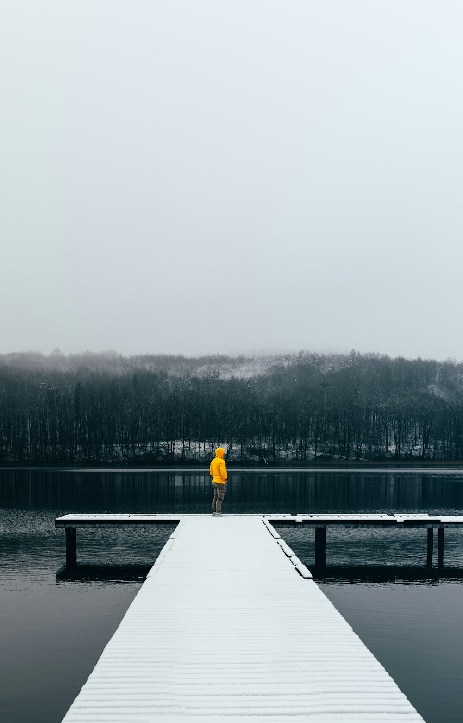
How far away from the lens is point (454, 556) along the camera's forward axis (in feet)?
76.4

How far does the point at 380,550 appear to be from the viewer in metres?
23.7

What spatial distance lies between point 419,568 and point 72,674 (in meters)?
13.1

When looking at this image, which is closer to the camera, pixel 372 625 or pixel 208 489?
pixel 372 625

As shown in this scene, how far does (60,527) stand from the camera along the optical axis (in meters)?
21.0

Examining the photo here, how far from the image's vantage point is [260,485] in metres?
58.2

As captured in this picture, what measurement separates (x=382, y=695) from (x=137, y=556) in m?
16.3

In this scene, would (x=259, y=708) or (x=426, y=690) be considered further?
(x=426, y=690)

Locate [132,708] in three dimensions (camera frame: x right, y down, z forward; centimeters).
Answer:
(-97, 339, 641)

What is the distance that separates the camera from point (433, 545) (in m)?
24.5

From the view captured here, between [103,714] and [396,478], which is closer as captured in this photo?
[103,714]

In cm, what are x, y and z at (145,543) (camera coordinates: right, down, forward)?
(-327, 691, 2495)

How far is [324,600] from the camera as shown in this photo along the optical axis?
1075 centimetres

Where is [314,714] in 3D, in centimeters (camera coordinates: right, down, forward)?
(81, 344, 640)

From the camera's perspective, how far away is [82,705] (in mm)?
6465

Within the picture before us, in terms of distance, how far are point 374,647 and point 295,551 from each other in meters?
10.3

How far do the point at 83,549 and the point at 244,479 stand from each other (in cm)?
4619

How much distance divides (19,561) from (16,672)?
1027cm

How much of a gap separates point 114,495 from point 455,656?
3648cm

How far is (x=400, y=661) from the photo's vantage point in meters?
11.9

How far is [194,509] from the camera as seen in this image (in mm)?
35688

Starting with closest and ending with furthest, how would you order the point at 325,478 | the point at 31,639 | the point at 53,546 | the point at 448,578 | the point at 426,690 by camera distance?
the point at 426,690 < the point at 31,639 < the point at 448,578 < the point at 53,546 < the point at 325,478

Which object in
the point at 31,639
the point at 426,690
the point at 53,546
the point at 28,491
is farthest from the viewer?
the point at 28,491
